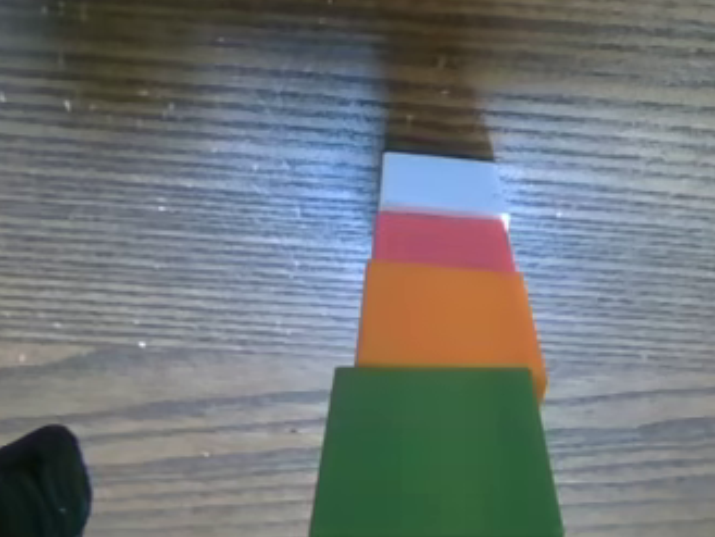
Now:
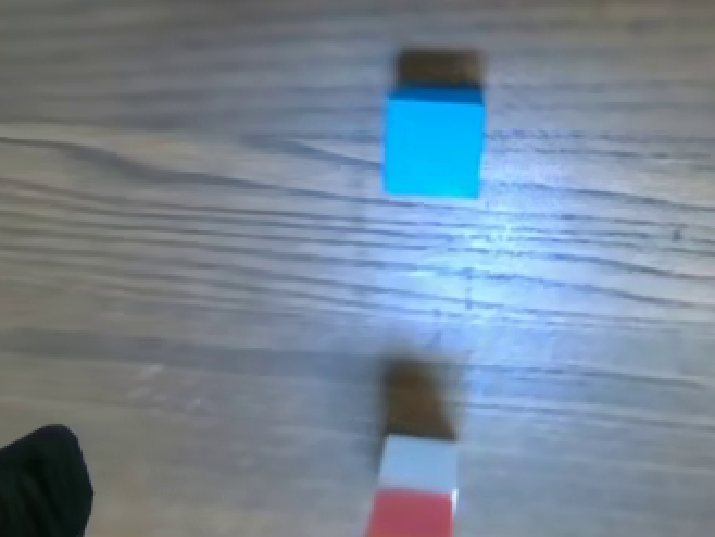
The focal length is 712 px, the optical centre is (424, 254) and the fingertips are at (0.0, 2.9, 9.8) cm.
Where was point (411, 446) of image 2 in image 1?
[424, 164]
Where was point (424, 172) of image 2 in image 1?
out of view
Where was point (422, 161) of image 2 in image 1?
out of view
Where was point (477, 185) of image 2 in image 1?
out of view
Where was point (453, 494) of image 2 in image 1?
[504, 216]
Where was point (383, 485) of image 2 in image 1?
[387, 207]
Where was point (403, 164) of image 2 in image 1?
out of view
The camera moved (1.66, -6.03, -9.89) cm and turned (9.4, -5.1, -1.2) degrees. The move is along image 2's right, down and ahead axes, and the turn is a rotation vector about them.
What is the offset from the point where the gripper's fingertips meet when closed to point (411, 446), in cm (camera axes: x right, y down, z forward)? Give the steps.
Same point in image 1: (424, 164)
Lens distortion: small
With the camera's turn undone = (424, 164) rotated by (-9.4, 5.1, 1.2) degrees = (488, 282)
Parallax in y = 282 − 446 = -164 px
Pixels from centre = 282 − 254 = 28 px
Depth = (focal length × move down − pixels from centre × move ahead) / parallax = (712 × (-6.03) − 28 × (-9.89)) / (-164) = (-4293.36 − (-276.92)) / (-164) = -4016.44 / (-164) = 24.5 cm
Right of the camera = (x − centre x) × depth / focal length = (411 − 424) × 24.5 / 712 = -0.4 cm
Down from the camera = (y − centre y) × depth / focal length = (446 − 254) × 24.5 / 712 = 6.6 cm
From the fingertips = (right, down, depth) − fingertips = (-0.4, 6.6, 24.5) − (0.0, 2.9, 9.8) = (-0.4, 3.7, 14.7) cm
Would closing now pinch that exact spot? no
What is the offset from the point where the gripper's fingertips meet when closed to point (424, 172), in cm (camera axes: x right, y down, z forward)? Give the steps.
Same point in image 1: out of view, so can't triangulate
Estimated depth ≈ 20.1 cm
Right of the camera = (x − centre x) × depth / focal length = (424 − 424) × 20.1 / 712 = 0.0 cm
Down from the camera = (y − centre y) × depth / focal length = (172 − 254) × 20.1 / 712 = -2.3 cm
From the fingertips = (right, down, depth) − fingertips = (0.0, -2.3, 20.1) − (0.0, 2.9, 9.8) = (0.0, -5.2, 10.3) cm
Would closing now pinch that exact spot? no
